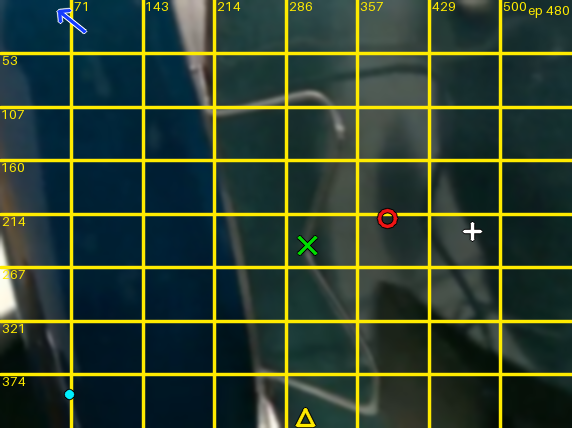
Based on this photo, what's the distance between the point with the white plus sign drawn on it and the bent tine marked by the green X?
About 0.053 meters.
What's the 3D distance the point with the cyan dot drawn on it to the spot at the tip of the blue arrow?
About 0.049 meters.
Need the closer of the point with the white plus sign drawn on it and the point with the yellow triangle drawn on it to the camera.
The point with the white plus sign drawn on it.
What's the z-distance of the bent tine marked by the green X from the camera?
About 0.198 meters.
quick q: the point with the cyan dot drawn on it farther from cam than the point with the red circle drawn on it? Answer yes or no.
No.
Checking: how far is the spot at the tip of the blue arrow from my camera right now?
About 0.095 meters.
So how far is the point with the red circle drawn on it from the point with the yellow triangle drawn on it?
About 0.072 meters.
